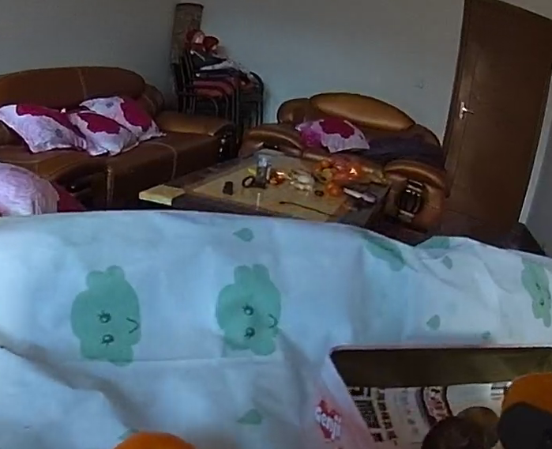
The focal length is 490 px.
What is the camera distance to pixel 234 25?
4401 mm

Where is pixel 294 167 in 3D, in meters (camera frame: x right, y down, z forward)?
(0.097, -0.283, 2.375)

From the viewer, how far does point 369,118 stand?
3958 millimetres

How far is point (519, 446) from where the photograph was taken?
14.2 cm

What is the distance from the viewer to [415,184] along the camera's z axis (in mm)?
3373

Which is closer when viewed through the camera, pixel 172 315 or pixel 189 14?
pixel 172 315

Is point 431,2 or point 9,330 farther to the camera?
point 431,2

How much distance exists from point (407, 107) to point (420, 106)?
12.7 centimetres

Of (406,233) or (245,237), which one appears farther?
(406,233)

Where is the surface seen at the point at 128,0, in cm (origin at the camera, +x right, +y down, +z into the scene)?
(-110.0, -194.1, 362.4)

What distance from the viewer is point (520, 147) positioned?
163.24 inches

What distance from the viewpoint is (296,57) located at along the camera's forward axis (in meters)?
4.355

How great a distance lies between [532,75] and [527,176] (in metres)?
0.965

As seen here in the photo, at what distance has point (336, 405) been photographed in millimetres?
213

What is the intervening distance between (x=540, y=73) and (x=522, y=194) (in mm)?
1191

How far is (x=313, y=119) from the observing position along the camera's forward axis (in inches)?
156.67

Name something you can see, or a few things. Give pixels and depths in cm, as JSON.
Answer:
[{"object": "cloth-covered bench", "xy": [41, 380], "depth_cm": 22.5}]

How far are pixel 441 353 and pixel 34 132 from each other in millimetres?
2286
